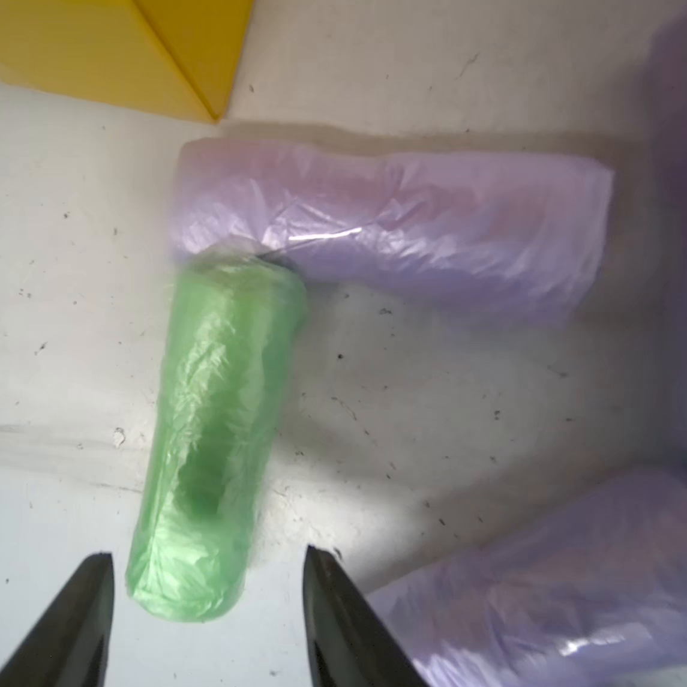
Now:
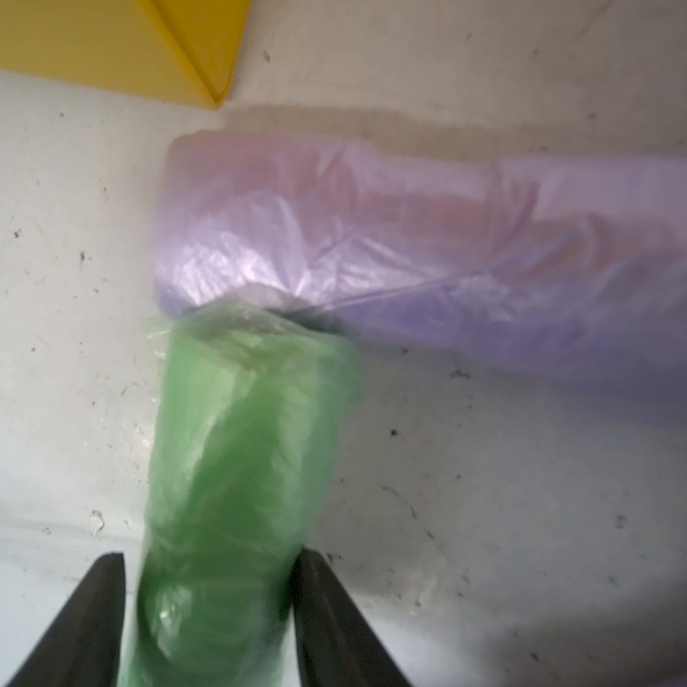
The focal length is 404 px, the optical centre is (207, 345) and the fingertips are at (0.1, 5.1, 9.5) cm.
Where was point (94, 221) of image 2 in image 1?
[124, 205]
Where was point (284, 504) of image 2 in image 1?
[254, 384]
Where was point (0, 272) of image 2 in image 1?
[51, 245]
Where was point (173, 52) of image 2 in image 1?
[186, 89]
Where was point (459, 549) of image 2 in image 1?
[387, 443]
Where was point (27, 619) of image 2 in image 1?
[60, 520]
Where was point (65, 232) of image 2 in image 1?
[103, 213]
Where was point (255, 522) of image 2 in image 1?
[234, 395]
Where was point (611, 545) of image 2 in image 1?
[491, 433]
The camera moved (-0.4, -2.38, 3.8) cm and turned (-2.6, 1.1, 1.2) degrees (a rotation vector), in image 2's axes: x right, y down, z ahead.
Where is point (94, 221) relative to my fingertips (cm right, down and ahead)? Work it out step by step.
In image 1: (124, 205)
Lens distortion: small, but non-square pixels can throw off triangulation
Estimated depth ≈ 11.7 cm
Right of the camera ≈ -3.3 cm
Down from the camera ≈ -3.4 cm
Offset = (right, down, depth) − fingertips = (-3.3, -3.4, 11.7) − (0.1, 5.1, 9.5) = (-3.4, -8.5, 2.2) cm
Between the fingers? no
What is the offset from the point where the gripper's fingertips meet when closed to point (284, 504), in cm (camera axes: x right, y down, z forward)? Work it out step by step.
In image 1: (254, 384)
Lens distortion: small
Corrected for the turn = (254, 384) rotated by (2.6, -1.1, -1.2) degrees = (247, 365)
Disparity in y = 365 − 504 = -139 px
Pixels from centre = 365 − 345 = 20 px
Depth = (focal length × move down − pixels from centre × move ahead) / disparity = (404 × (-2.38) − 20 × 3.8) / (-139) = (-961.52 − 76) / (-139) = -1037.52 / (-139) = 7.5 cm
Right of the camera = (x − centre x) × depth / focal length = (284 − 207) × 7.5 / 404 = 1.4 cm
Down from the camera = (y − centre y) × depth / focal length = (504 − 345) × 7.5 / 404 = 3.0 cm
Offset = (right, down, depth) − fingertips = (1.4, 3.0, 7.5) − (0.1, 5.1, 9.5) = (1.3, -2.1, -2.0) cm
Between the fingers? no
